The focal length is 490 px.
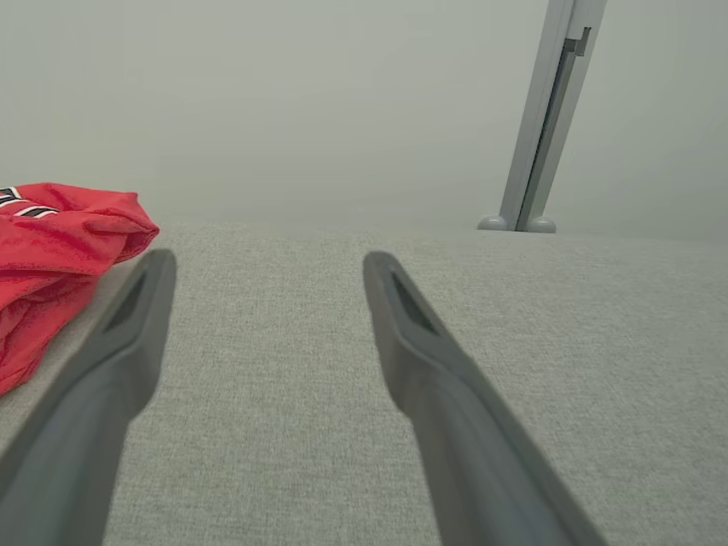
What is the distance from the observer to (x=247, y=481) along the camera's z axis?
215 mm

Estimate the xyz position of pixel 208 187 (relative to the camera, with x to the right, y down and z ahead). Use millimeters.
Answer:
(-230, -126, 705)

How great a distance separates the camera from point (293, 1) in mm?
578

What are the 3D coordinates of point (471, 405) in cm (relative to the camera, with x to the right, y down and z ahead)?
(1.5, 1.8, 7.3)

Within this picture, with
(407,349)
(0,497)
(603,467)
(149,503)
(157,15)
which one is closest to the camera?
(0,497)

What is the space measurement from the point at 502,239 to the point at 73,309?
0.329 m

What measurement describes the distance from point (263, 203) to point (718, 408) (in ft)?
1.888

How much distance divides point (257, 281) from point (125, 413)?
26.9 cm

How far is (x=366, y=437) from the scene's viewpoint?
240 mm

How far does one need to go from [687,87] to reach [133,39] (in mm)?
714

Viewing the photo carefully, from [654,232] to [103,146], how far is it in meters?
0.812

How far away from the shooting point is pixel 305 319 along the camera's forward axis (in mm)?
308

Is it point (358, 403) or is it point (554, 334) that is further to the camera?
point (554, 334)

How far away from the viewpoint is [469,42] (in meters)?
0.619

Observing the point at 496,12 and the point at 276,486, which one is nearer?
the point at 276,486

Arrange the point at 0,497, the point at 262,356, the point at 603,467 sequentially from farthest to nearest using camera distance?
the point at 262,356 → the point at 603,467 → the point at 0,497

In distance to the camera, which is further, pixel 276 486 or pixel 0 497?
pixel 276 486

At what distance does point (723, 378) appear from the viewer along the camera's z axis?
11.68 inches

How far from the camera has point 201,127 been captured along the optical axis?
2.152ft

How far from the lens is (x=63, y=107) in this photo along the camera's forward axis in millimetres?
629

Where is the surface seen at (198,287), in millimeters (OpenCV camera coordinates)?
(-114, 11, 331)

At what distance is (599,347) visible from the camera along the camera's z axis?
31.1 cm
